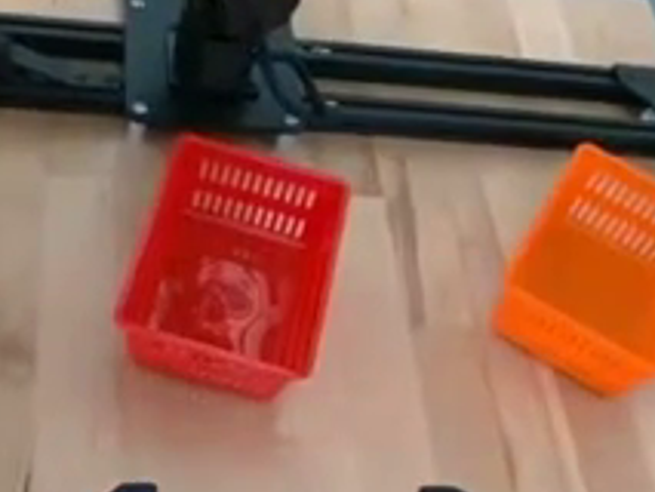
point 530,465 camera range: 61.5 cm
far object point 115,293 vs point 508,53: point 508,53
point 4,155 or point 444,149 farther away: point 444,149
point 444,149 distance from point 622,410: 22.7 cm
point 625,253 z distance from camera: 73.1 cm
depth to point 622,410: 65.8 cm
